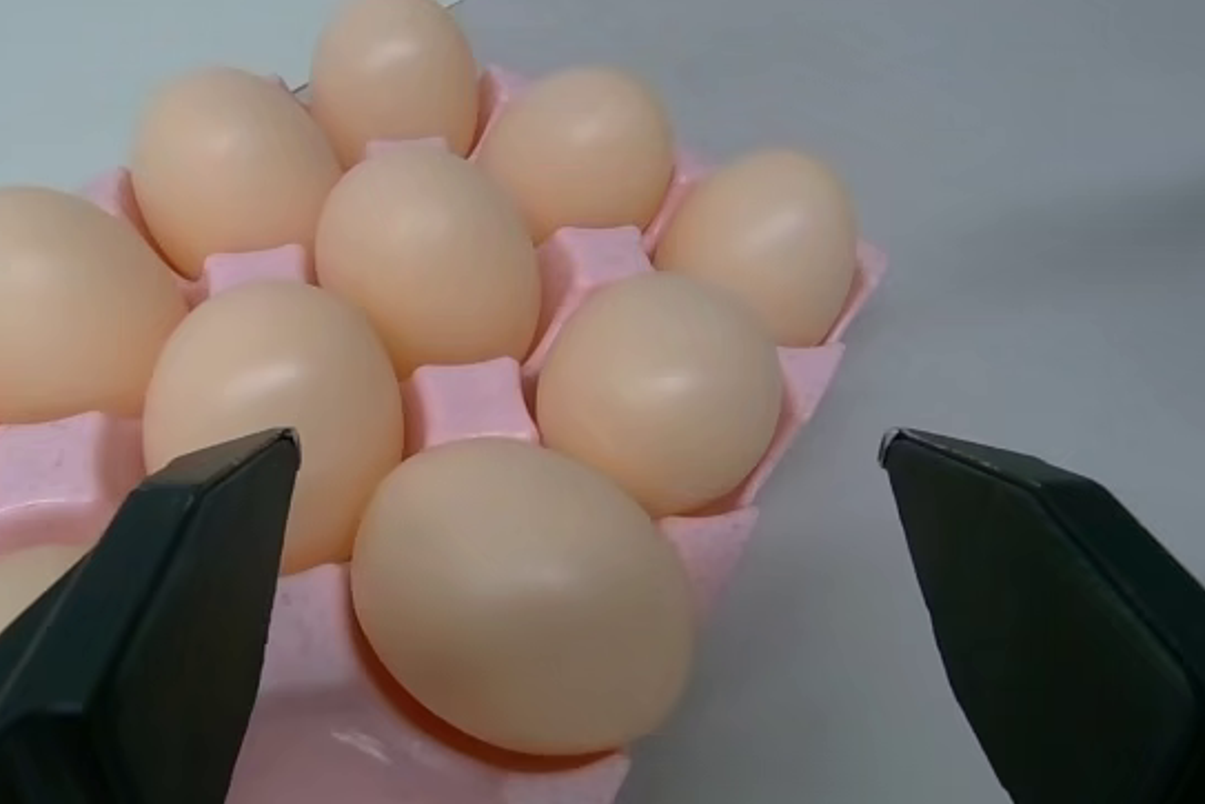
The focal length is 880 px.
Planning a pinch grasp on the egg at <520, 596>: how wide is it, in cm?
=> 4.7cm
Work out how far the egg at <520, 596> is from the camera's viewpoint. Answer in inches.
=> 4.0in
